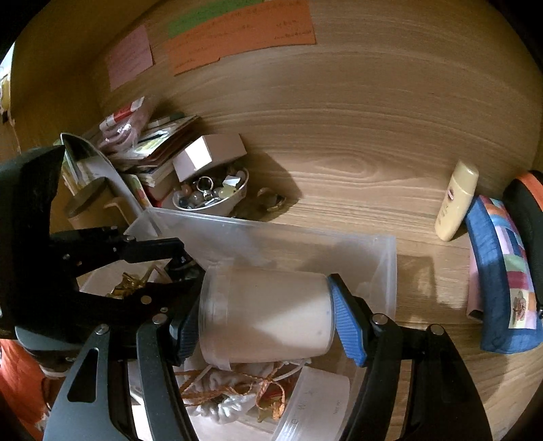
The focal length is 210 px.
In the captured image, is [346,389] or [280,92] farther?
[280,92]

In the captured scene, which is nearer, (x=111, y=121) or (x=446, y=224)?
(x=446, y=224)

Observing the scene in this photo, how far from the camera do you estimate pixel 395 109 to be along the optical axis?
16.8 cm

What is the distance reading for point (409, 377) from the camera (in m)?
0.11

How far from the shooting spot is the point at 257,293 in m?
0.10

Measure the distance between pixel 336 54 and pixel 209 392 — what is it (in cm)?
29.6

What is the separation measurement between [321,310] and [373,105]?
8.18 inches

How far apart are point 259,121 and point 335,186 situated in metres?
0.13

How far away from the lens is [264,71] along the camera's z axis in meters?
0.19

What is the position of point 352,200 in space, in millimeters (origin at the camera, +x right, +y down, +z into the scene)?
(114, -34, 269)

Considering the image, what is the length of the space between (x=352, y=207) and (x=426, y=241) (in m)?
0.11

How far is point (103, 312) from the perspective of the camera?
0.261 feet

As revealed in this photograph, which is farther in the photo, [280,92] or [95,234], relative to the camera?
[280,92]

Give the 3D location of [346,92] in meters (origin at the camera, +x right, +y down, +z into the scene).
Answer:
(0.083, -0.143, 0.180)

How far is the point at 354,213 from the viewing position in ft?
0.86

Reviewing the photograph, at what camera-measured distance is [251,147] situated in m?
0.27

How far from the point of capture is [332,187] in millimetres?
269

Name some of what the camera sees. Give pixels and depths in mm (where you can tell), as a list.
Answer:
- cream lotion bottle (455, 200)
- translucent white jar (265, 312): 93 mm
- blue patchwork pouch (499, 271)
- bin (272, 237): 167 mm
